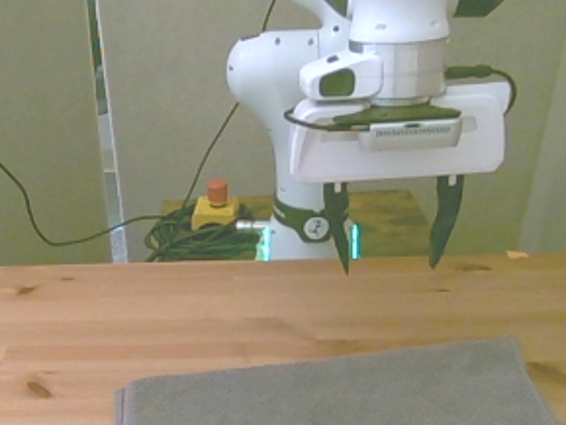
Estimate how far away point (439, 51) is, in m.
0.647
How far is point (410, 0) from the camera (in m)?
0.625
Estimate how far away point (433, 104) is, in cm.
68.5
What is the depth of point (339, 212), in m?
0.740
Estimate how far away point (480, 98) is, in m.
0.683
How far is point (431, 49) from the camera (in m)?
0.642
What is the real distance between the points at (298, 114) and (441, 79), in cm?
12.4
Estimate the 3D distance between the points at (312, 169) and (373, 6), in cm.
14.6
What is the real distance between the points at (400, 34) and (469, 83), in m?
0.096
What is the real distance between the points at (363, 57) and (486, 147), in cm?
14.5
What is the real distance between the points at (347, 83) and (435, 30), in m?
0.081
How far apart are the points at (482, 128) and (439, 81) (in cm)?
6.9
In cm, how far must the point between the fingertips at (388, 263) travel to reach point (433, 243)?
4.7
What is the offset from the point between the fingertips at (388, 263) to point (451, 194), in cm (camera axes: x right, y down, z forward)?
4.8, -6.2, -4.5
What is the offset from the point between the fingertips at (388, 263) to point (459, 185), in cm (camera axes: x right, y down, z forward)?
5.4, -7.0, -5.0
